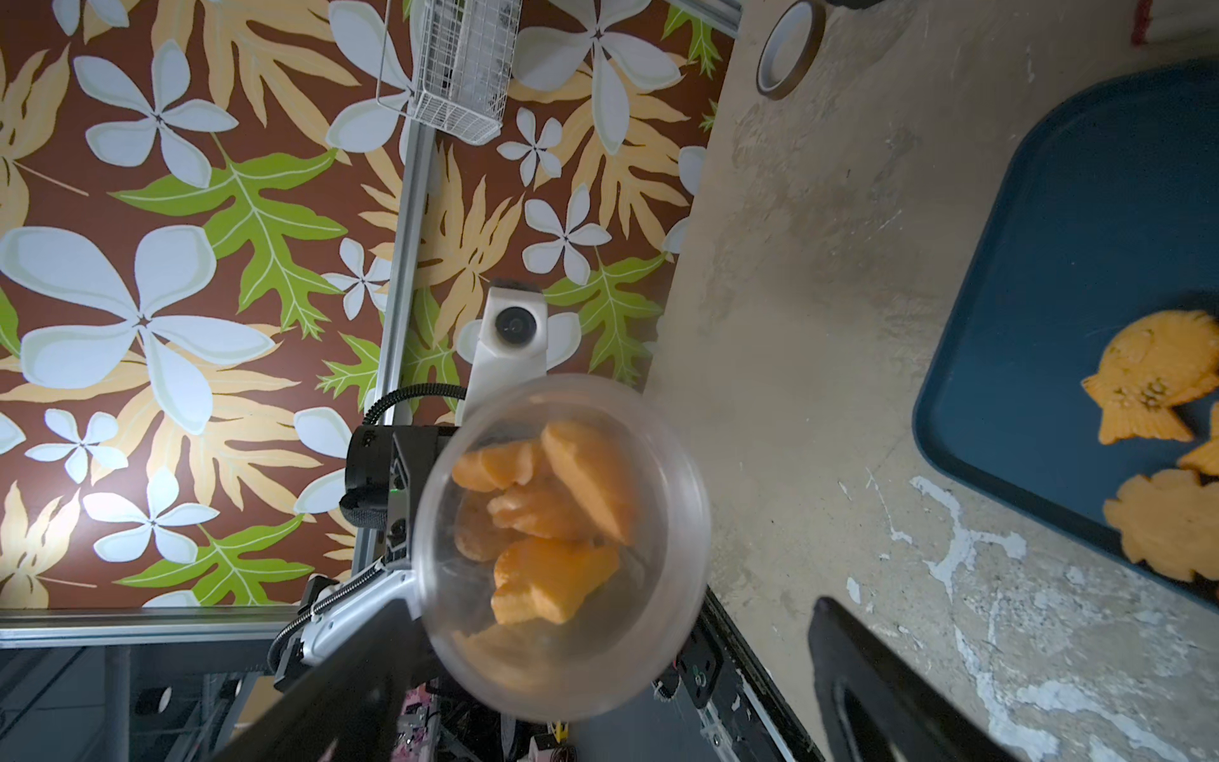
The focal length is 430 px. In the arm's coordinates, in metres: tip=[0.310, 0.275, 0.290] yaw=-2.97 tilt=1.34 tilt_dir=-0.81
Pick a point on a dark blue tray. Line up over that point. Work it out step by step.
Dark blue tray: at (1098, 247)
Where the gripper would land: (1184, 627)
Gap right in the picture ~ 0.042 m, ignoring height (the point only appears left of the landing spot because of the viewpoint)
Gap up in the picture ~ 0.171 m
Picture right, in the arm's axes = (cos(yaw), sin(yaw)) = (cos(-2.97), sin(-2.97)) = (-0.985, -0.171)
Picture up, in the arm's axes = (-sin(yaw), cos(yaw)) = (0.171, -0.985)
Move = gap right * picture right + gap up * picture up = 0.042 * (-0.985, -0.171) + 0.171 * (0.171, -0.985) = (-0.012, -0.176) m
Target = tip + move = (0.310, 0.275) + (-0.012, -0.176) = (0.298, 0.099) m
Length of the move = sqrt((-0.012)**2 + (-0.176)**2) = 0.176 m
Lined up before moving (within 0.02 m)? 0.176 >= 0.02, so no
